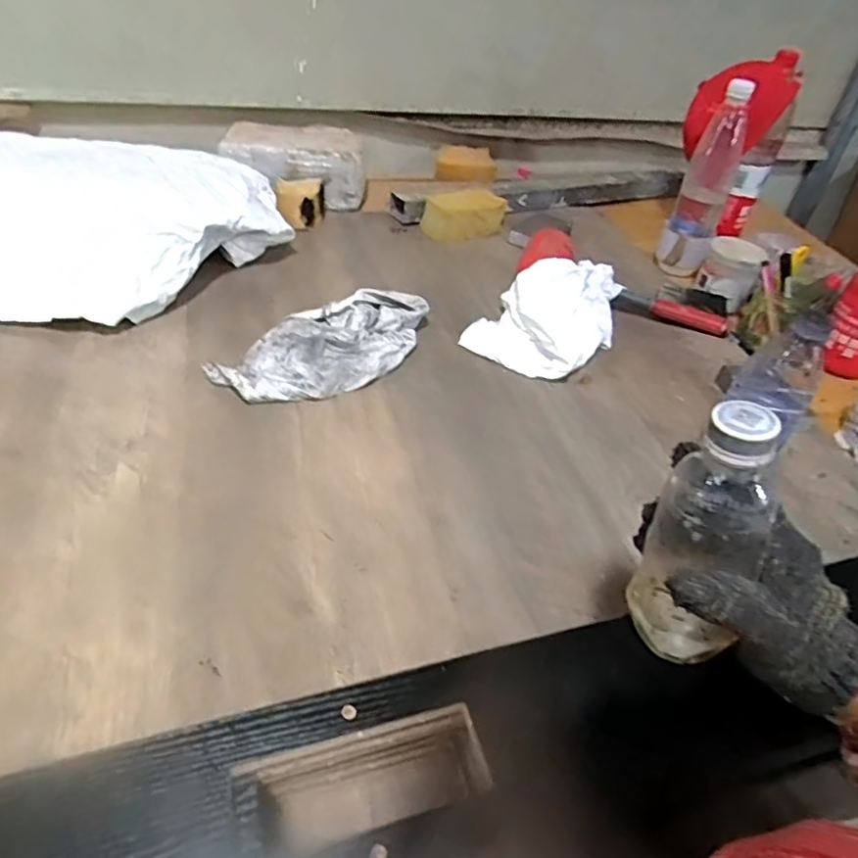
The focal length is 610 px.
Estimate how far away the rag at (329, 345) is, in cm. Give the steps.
Opposite edges: (212, 384), (428, 305)
Physical size ≈ 27.7 cm
Size in pixels = √((428 - 212)² + (384 - 305)²) = 230 px
Depth = focal length × physical size / size in pixels = 610 × 27.7 / 230 = 73.5 cm
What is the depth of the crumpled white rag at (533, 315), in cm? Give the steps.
Opposite edges: (459, 337), (612, 336)
Physical size ≈ 20.5 cm
Size in pixels = √((612 - 459)² + (337 - 336)²) = 153 px
Depth = focal length × physical size / size in pixels = 610 × 20.5 / 153 = 81.7 cm
